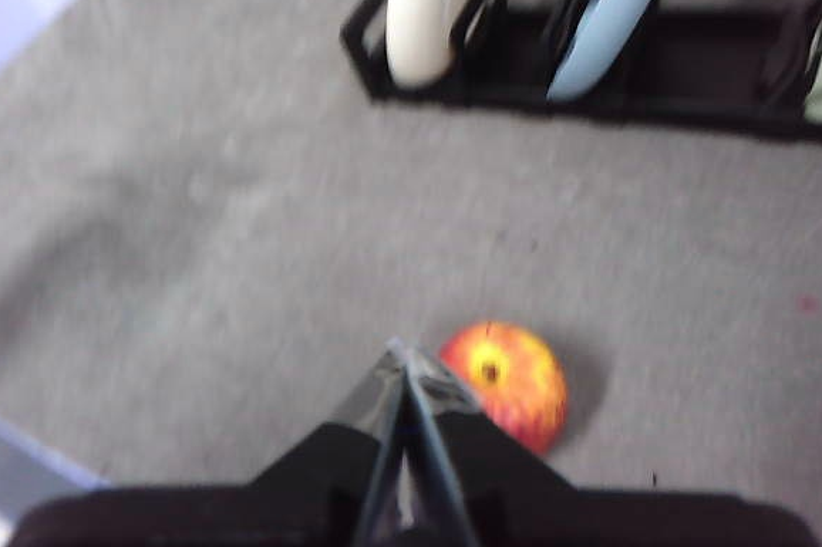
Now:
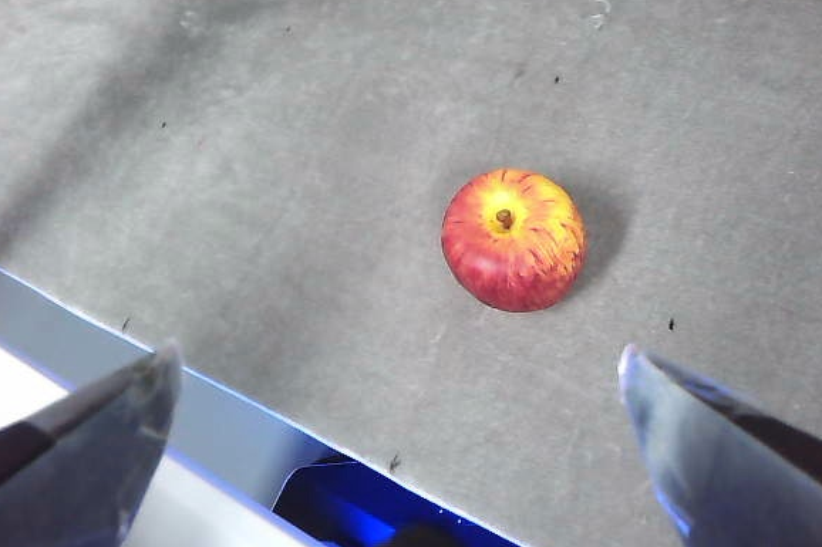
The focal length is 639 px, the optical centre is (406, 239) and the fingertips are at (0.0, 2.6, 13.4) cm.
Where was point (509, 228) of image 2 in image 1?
[495, 380]
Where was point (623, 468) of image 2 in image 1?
out of view
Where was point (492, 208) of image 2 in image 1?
[478, 360]
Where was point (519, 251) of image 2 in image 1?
[505, 402]
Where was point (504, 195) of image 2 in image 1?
[489, 349]
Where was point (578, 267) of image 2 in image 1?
[561, 420]
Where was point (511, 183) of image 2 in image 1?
[495, 338]
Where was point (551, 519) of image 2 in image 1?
out of view
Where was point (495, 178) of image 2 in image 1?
[480, 332]
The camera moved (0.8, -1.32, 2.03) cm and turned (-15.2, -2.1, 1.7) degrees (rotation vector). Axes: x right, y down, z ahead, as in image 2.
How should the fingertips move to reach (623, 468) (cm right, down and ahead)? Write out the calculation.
Same point in image 1: out of view, so can't triangulate
Depth by eye ≈ 31.2 cm
Right of the camera = (x - centre x) × depth / focal length = (623 - 406) × 31.2 / 639 = 10.6 cm
Down from the camera = (y - centre y) × depth / focal length = (468 - 239) × 31.2 / 639 = 11.2 cm
Offset = (right, down, depth) - fingertips = (10.6, 11.2, 31.2) - (0.0, 2.6, 13.4) = (10.6, 8.6, 17.8) cm
If I closed now, would that point be between the fingertips? no
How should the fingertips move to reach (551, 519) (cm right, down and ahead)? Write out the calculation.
Same point in image 1: out of view, so can't triangulate
Depth by eye ≈ 31.5 cm
Right of the camera ≈ 7.0 cm
Down from the camera ≈ 13.7 cm
Offset = (right, down, depth) - fingertips = (7.0, 13.7, 31.5) - (0.0, 2.6, 13.4) = (7.0, 11.1, 18.1) cm
If I closed now, would that point be between the fingertips? no
